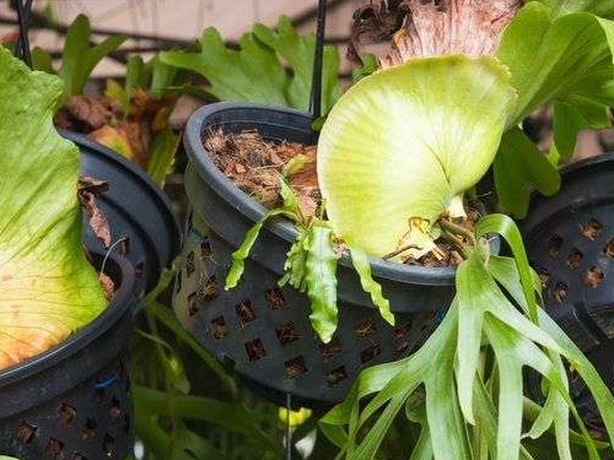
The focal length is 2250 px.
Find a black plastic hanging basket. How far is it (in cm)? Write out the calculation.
Location: (283, 310)
Opposite edges: (187, 123), (360, 369)
Size in the image = √((360 − 187)² + (369 − 123)²) = 301 px
Physical size ≈ 20.2 cm
Distance = focal length × physical size / size in the image = 2250 × 20.2 / 301 = 151.0 cm
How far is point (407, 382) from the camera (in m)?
1.503
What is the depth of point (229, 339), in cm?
152.2
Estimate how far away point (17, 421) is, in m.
1.558
